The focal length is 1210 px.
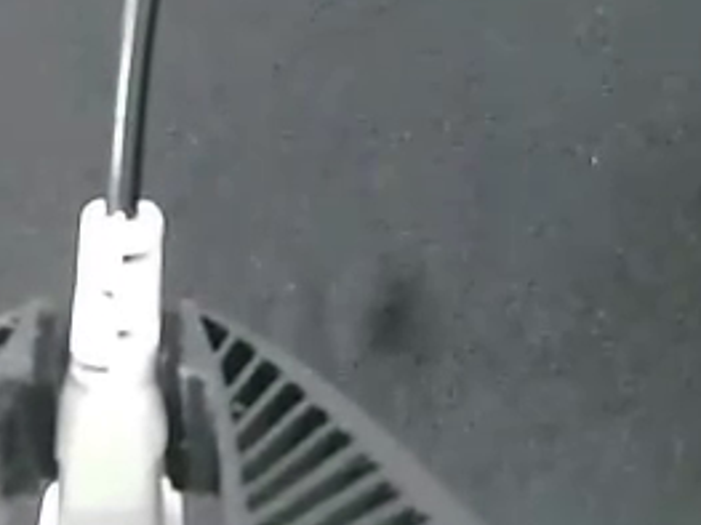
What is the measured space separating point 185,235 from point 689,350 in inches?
4.56

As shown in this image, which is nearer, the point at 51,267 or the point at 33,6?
the point at 51,267

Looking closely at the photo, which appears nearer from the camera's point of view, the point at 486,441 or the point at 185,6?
the point at 486,441

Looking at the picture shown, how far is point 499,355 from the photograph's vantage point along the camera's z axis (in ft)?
0.777

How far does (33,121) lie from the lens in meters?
0.325

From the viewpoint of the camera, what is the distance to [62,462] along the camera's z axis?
12.3 cm

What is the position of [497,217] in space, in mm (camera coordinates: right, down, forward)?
(29, -9, 250)

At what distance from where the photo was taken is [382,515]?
0.332 feet

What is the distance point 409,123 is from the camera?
269 mm

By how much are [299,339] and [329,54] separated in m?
0.073

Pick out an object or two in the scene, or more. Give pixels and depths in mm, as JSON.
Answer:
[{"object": "small white plug", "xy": [107, 483], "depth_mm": 123}]

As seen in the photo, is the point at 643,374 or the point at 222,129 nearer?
the point at 643,374

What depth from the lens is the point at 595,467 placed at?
0.723 feet

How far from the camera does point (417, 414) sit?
0.239 m

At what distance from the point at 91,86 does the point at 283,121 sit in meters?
0.066

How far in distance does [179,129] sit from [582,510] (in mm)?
137

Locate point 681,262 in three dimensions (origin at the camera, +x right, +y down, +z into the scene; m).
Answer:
(0.059, 0.000, 0.230)

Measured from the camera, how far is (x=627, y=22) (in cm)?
25.6
